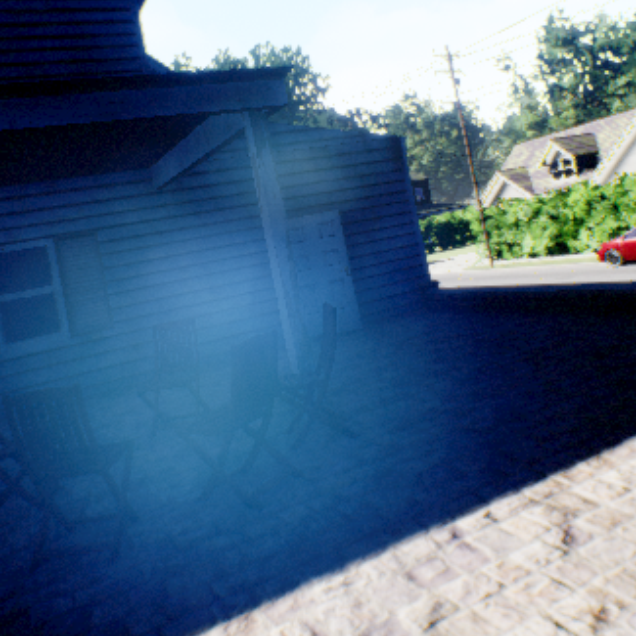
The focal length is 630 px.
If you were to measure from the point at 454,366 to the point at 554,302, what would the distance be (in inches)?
136

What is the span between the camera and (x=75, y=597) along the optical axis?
374cm

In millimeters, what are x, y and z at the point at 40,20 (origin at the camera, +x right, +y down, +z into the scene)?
(-4570, -4885, 9334)

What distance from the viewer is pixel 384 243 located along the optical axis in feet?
41.2

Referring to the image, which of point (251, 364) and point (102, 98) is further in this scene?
point (102, 98)

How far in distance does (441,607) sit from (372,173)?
33.5ft

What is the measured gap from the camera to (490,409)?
19.0ft

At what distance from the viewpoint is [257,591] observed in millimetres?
3498

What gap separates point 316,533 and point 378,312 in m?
8.69

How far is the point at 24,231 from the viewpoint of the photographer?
940cm

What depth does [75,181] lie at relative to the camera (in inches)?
383

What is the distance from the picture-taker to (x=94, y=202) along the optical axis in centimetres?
989

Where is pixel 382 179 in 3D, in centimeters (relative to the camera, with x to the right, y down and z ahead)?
(128, -286, 1251)

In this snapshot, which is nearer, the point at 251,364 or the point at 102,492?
the point at 251,364

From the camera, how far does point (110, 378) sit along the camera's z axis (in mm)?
10136

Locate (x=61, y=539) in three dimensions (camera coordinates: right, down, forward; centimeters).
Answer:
(-184, 153, 459)

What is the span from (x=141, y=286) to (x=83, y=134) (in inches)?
146

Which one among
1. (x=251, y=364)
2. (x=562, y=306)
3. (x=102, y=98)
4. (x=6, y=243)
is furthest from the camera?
(x=562, y=306)

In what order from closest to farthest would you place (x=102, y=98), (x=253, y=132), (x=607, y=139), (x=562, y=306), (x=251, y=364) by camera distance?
(x=251, y=364), (x=102, y=98), (x=253, y=132), (x=562, y=306), (x=607, y=139)

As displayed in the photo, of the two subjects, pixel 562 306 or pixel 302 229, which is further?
pixel 302 229

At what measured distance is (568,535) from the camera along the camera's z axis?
356 cm

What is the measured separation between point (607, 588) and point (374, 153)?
10.4 m

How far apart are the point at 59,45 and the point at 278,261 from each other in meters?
6.36
